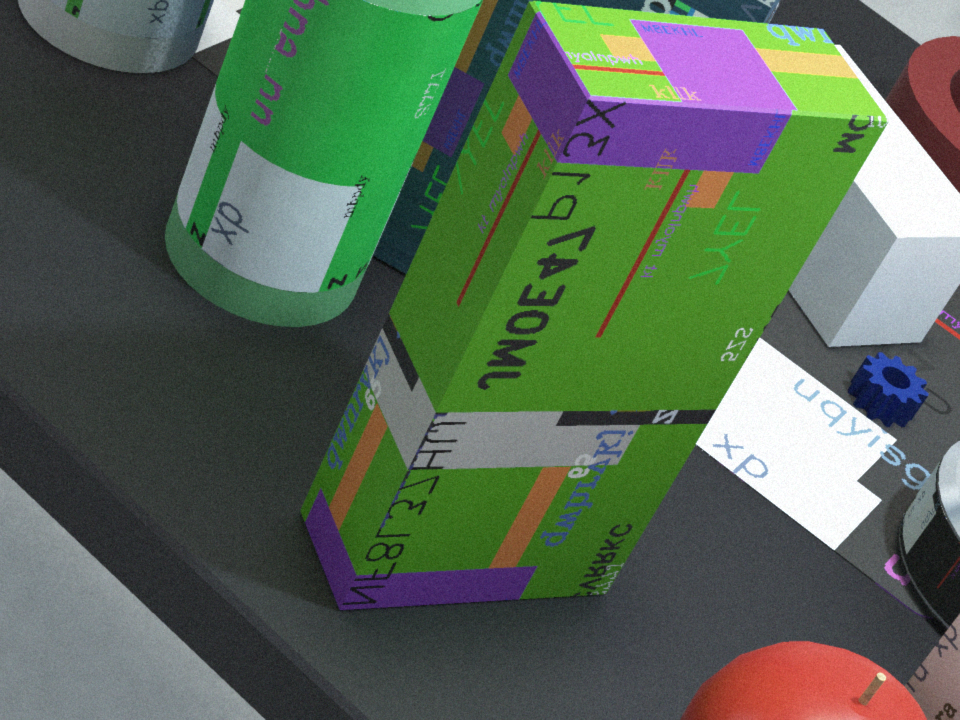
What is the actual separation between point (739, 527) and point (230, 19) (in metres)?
0.269

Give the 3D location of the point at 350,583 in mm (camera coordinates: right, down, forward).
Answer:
(-35, 61, 598)

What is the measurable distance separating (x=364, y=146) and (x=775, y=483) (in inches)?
7.18

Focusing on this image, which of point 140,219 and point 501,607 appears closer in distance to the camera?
point 501,607

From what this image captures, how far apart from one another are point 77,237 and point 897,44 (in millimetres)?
442

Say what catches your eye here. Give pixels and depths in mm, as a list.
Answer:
- gear [888,390]: 754 mm

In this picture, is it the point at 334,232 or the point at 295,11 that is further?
the point at 334,232

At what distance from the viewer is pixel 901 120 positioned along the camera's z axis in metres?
0.847

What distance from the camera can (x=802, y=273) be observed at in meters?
0.791

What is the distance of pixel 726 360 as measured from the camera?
584 mm

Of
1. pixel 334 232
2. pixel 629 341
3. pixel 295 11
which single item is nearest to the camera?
pixel 629 341

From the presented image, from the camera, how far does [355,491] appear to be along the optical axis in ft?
1.955

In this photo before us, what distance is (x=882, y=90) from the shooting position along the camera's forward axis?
0.940 metres

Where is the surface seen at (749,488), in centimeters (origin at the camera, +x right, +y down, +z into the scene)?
(8.7, 4.2, 70.9)

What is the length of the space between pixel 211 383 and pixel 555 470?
0.120 metres

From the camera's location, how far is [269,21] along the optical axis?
0.625m

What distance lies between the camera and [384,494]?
0.581m

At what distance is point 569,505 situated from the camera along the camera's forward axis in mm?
607
